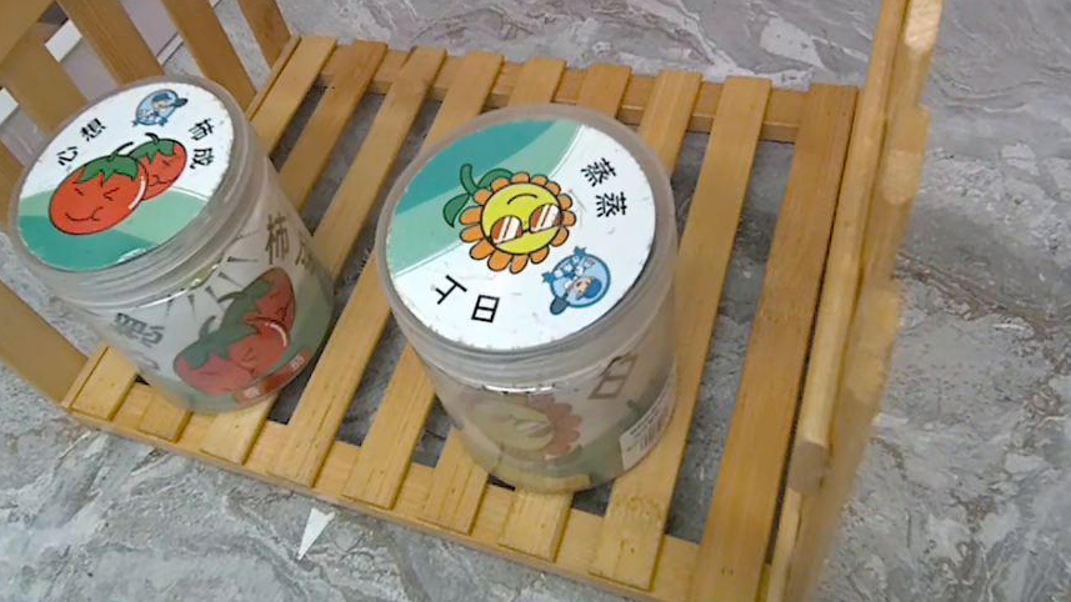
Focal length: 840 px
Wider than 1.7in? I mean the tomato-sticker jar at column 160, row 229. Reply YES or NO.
YES
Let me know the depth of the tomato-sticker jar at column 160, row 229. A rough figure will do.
10in
